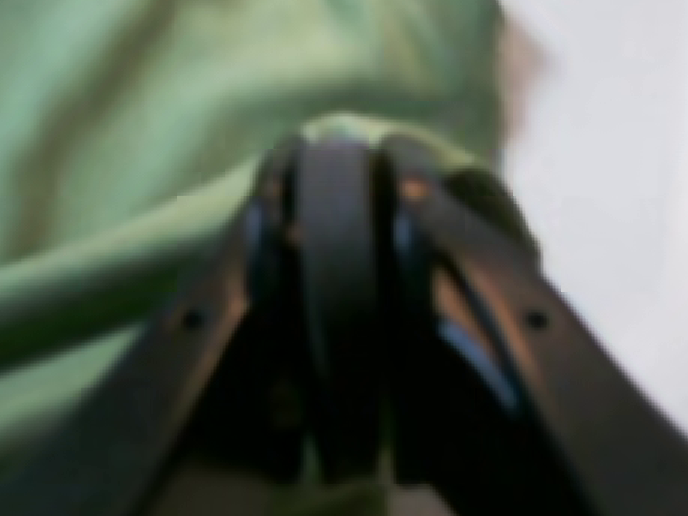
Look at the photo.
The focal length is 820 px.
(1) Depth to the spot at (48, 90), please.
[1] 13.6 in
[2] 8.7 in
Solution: [2]
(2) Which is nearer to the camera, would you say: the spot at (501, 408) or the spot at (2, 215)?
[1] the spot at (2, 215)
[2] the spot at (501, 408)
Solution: [2]
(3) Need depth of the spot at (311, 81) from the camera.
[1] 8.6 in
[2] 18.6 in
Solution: [1]
